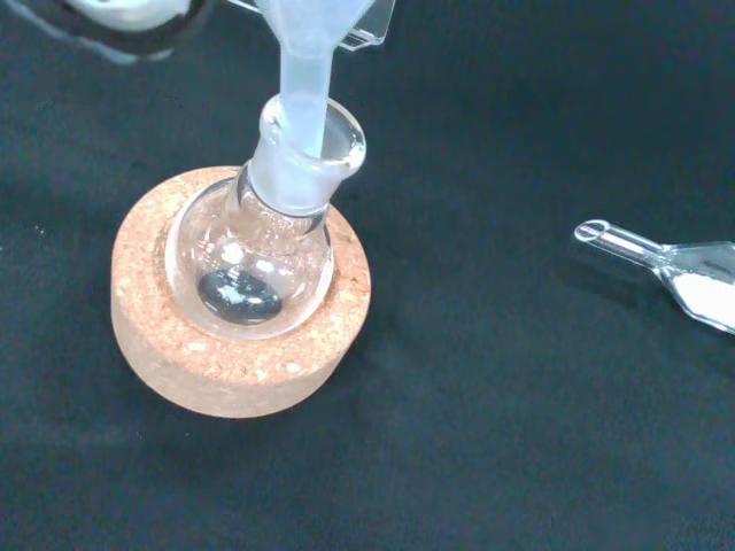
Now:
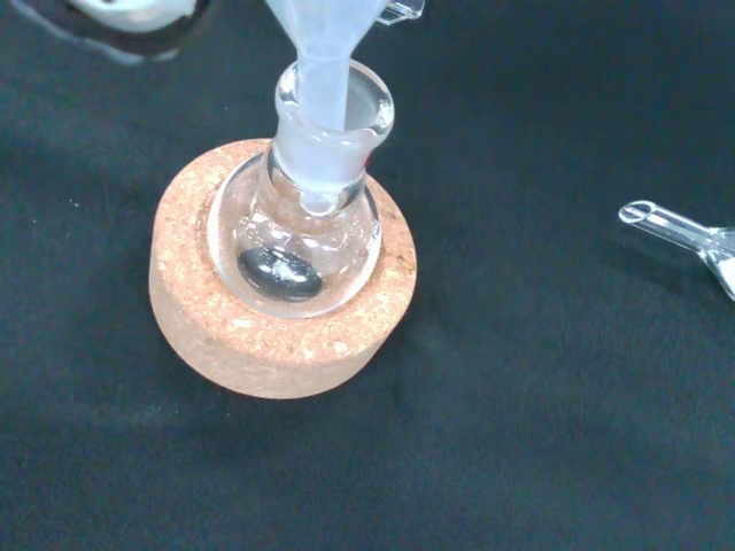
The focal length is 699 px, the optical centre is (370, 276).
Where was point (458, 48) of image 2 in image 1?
[422, 73]
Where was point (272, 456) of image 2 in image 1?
[230, 473]
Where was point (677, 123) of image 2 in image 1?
[636, 142]
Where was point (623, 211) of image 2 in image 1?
[578, 230]
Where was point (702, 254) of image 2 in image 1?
[656, 270]
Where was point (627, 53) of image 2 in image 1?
[588, 74]
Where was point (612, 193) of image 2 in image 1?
[569, 211]
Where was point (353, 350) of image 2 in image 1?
[306, 371]
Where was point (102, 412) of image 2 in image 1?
[64, 433]
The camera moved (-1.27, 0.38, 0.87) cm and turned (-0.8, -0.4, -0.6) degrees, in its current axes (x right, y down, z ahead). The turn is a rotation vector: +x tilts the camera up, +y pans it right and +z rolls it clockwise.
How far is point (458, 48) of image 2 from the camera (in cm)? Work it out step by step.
Match in image 1: (422, 73)
Lens distortion: small
Corrected for the turn = (422, 73) rotated by (0.8, 0.4, 0.6) degrees = (429, 63)
Shift in x = 429 - 458 = -29 px
Pixels from centre = 429 - 370 = 59 px
Depth = (focal length * move right - pixels from centre * move ahead) / shift = (699 * (-1.27) - 59 * 0.87) / (-29) = (-887.73 - 51.33) / (-29) = -939.06 / (-29) = 32.4 cm
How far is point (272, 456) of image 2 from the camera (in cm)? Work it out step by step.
Match in image 1: (230, 473)
Lens distortion: small
Corrected for the turn = (230, 473) rotated by (0.8, 0.4, 0.6) degrees = (234, 461)
Shift in x = 234 - 272 = -38 px
Pixels from centre = 234 - 370 = -136 px
Depth = (focal length * move right - pixels from centre * move ahead) / shift = (699 * (-1.27) - (-136) * 0.87) / (-38) = (-887.73 - (-118.32)) / (-38) = -769.41 / (-38) = 20.2 cm
